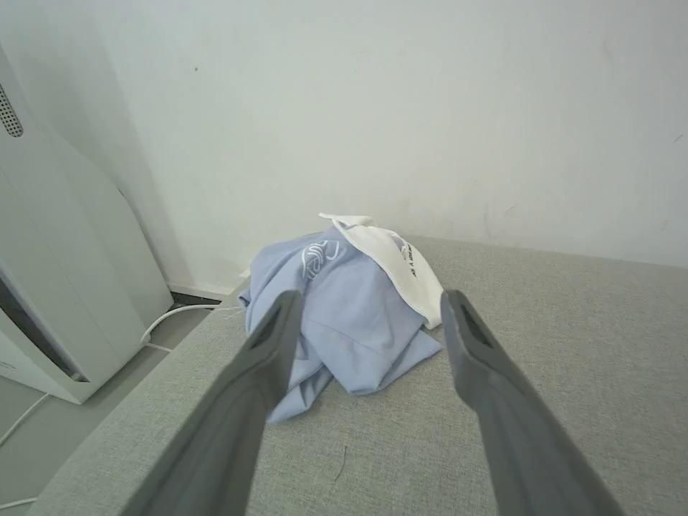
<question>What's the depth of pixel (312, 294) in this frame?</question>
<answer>29.6 centimetres.</answer>
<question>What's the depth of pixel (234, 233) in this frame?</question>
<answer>84.7 centimetres.</answer>
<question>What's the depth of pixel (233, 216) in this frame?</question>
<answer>81.5 centimetres.</answer>
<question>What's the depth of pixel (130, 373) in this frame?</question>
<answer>87.4 centimetres.</answer>
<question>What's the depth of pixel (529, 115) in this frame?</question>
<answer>48.0 centimetres.</answer>
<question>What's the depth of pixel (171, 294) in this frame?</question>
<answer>108.5 centimetres.</answer>
